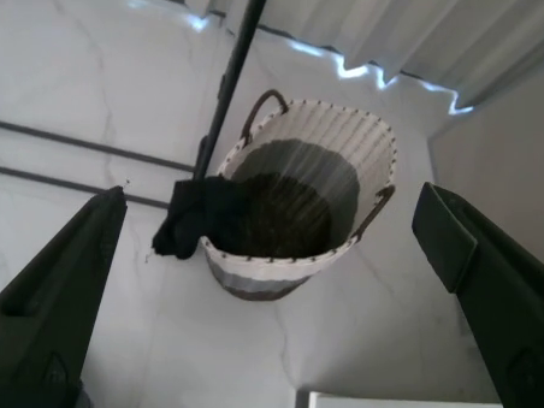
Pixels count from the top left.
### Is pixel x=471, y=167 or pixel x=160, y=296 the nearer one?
pixel x=160, y=296

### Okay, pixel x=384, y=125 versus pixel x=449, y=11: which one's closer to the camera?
pixel x=384, y=125

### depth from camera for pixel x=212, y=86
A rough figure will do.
139 cm

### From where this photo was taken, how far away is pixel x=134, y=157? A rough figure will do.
117 cm

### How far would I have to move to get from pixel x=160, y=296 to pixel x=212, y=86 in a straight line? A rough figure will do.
76 cm

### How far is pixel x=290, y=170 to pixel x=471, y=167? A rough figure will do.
72 cm

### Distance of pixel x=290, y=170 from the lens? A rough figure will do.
112 cm

